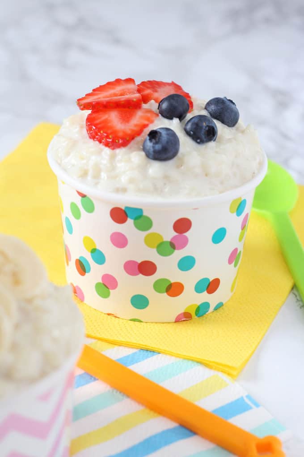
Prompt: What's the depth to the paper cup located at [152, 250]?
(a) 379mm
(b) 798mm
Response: a

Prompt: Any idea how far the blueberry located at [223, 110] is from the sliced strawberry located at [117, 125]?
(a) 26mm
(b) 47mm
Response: b

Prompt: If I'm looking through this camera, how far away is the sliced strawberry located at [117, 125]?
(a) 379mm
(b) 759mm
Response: a

